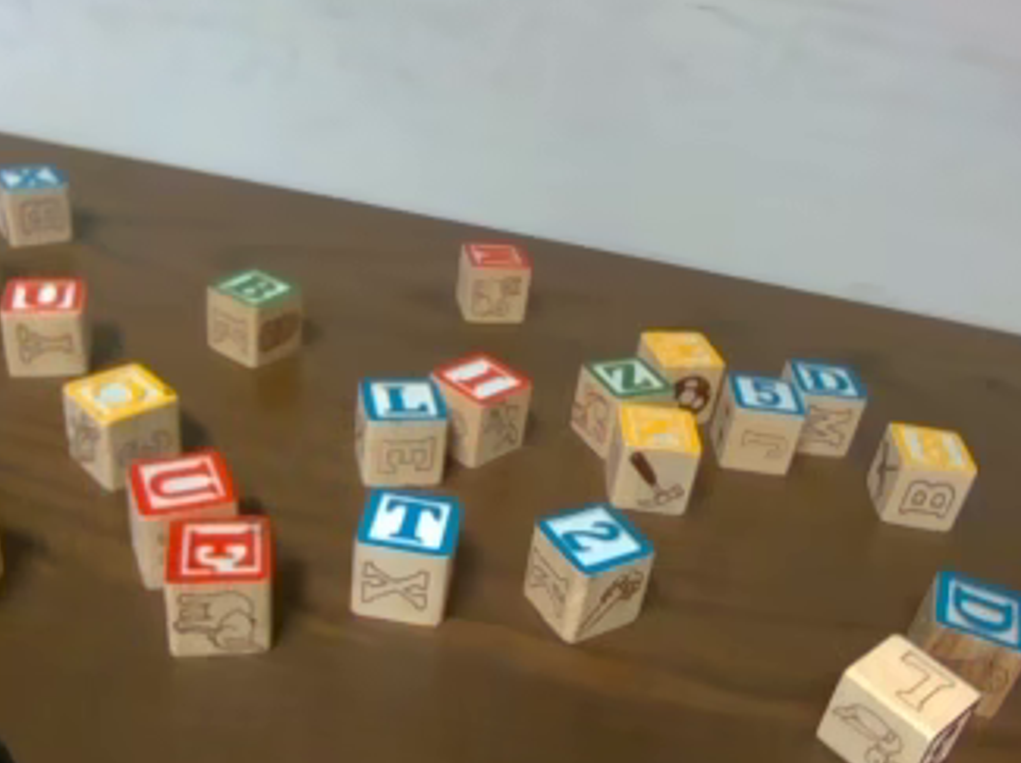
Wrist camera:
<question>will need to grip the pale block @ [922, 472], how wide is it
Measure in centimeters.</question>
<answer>~4 centimeters</answer>
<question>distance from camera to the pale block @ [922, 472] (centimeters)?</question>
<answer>~40 centimeters</answer>
